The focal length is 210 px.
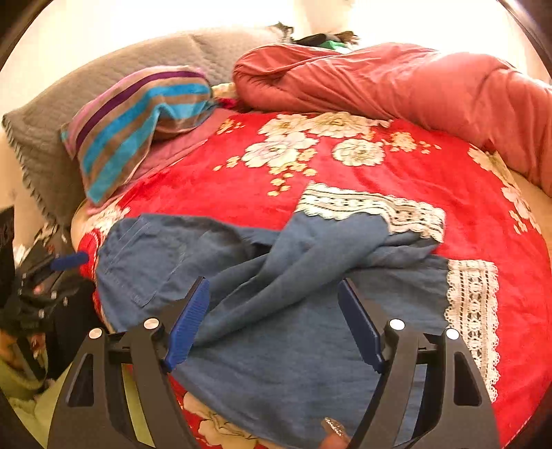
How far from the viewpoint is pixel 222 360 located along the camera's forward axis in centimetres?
15.0

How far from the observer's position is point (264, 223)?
0.28 metres

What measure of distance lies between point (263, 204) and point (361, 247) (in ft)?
0.53

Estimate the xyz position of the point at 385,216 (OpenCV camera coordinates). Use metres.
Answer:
(0.130, -0.013, 0.222)

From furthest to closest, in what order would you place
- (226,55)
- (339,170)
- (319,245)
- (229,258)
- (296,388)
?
1. (226,55)
2. (339,170)
3. (229,258)
4. (319,245)
5. (296,388)

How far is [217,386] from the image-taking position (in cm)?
13.0

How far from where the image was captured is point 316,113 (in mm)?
601

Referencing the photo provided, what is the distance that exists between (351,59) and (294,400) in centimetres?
78.2

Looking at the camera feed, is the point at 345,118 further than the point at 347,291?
Yes

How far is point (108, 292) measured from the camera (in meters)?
0.20

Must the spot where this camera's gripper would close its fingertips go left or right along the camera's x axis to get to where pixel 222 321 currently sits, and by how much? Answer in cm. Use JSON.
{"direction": "left", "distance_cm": 4.8}

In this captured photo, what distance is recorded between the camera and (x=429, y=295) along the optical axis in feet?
0.51

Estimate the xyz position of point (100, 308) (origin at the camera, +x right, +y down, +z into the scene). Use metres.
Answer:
(-0.275, 0.129, 0.234)

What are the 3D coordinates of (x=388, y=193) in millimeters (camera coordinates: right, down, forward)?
(169, -50, 278)

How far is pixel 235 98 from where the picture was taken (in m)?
0.78

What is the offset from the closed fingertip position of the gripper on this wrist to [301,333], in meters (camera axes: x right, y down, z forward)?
(0.021, 0.049, 0.027)

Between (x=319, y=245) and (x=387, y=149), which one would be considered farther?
(x=387, y=149)

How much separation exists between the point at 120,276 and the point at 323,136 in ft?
1.51

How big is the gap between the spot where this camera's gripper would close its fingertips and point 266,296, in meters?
0.05

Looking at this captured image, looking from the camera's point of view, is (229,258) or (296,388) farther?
(229,258)

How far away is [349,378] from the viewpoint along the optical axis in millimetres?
121

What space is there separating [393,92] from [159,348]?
61.7 centimetres

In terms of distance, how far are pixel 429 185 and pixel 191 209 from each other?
0.40 metres

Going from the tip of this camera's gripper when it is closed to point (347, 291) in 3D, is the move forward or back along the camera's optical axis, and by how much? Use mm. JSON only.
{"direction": "back", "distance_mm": 29}

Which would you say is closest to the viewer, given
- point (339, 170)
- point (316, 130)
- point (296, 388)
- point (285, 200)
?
point (296, 388)

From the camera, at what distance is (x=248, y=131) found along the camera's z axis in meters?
0.58

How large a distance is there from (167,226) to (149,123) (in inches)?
16.50
